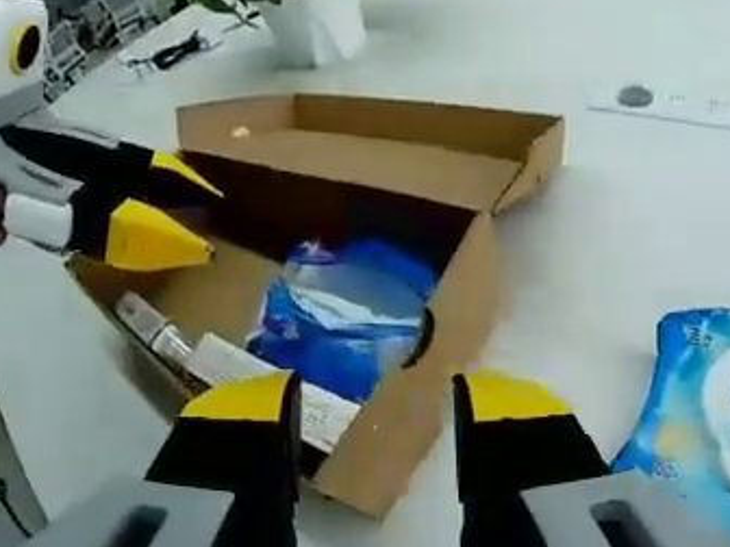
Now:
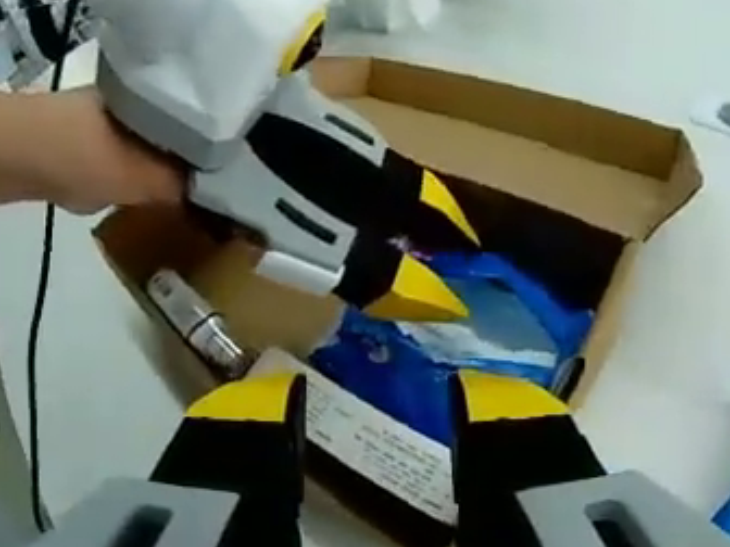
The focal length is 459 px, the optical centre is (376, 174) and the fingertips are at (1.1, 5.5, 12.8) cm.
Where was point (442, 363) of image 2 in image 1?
[336, 331]
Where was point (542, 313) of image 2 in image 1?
[419, 287]
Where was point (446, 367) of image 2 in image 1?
[342, 335]
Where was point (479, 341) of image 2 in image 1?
[372, 315]
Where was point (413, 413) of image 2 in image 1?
[323, 376]
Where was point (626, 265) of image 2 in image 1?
[475, 234]
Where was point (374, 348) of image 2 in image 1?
[286, 327]
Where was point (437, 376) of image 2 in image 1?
[339, 344]
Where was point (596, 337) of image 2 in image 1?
[444, 297]
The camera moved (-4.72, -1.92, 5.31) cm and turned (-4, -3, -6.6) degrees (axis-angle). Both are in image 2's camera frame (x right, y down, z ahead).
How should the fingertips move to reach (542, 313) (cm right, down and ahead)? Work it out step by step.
Same point in image 1: (419, 287)
Lens distortion: too large to triangulate
Estimated depth ~ 19.6 cm
Right of the camera ~ 7.7 cm
Down from the camera ~ 6.5 cm
From the fingertips = (right, down, depth) - fingertips = (7.7, 6.5, 19.6) - (1.1, 5.5, 12.8) = (6.6, 1.0, 6.8) cm
Would the fingertips close on that exact spot? no
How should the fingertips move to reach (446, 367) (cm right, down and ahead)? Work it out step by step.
Same point in image 1: (342, 335)
Lens distortion: too large to triangulate
Estimated depth ~ 19.1 cm
Right of the camera ~ 3.1 cm
Down from the camera ~ 8.7 cm
From the fingertips = (right, down, depth) - fingertips = (3.1, 8.7, 19.1) - (1.1, 5.5, 12.8) = (2.0, 3.2, 6.3) cm
Would the fingertips close on that exact spot? no
